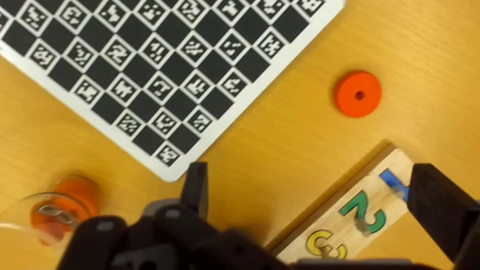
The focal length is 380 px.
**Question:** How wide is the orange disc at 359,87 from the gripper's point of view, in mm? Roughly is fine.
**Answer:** 36 mm

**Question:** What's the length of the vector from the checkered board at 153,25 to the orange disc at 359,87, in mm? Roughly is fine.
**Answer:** 163 mm

